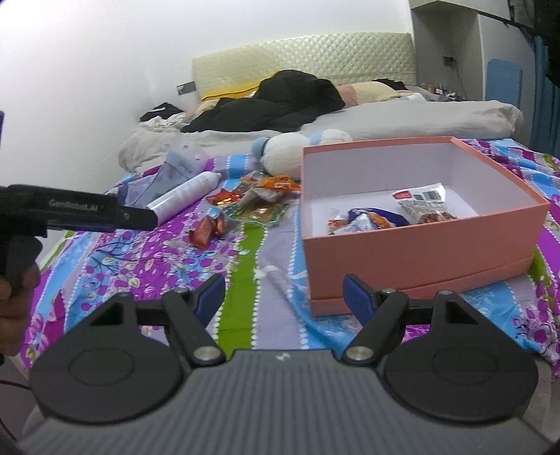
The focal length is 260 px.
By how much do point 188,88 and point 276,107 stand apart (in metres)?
1.473

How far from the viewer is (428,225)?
224 mm

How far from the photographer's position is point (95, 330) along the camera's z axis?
54 millimetres

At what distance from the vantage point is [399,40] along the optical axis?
158.3 centimetres

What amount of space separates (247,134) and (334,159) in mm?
424

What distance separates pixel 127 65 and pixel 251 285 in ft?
7.028

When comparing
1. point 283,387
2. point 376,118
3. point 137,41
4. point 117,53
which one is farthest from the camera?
point 137,41

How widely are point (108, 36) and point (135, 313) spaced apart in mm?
2212

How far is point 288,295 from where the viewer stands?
0.325 meters

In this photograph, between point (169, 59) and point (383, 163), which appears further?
point (169, 59)

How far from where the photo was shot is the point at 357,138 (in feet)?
2.366

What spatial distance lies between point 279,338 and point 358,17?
2258 millimetres

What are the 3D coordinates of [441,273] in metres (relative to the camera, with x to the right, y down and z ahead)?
(0.180, 0.065, 0.254)

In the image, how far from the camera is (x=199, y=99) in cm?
193.8

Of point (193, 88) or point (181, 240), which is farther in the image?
point (193, 88)

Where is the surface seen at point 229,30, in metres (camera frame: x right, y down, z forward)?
(-0.450, -1.522, 1.684)

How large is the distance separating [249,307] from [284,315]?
0.050 metres

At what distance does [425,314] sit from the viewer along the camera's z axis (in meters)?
0.080

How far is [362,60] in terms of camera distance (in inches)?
66.70

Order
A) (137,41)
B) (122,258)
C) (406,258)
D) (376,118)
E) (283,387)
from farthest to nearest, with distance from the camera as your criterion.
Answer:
(137,41) → (376,118) → (122,258) → (406,258) → (283,387)

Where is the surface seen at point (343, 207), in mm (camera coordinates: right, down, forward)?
(117, -20, 508)

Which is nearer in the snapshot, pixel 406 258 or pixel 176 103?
pixel 406 258

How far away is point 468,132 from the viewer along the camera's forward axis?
71.2cm
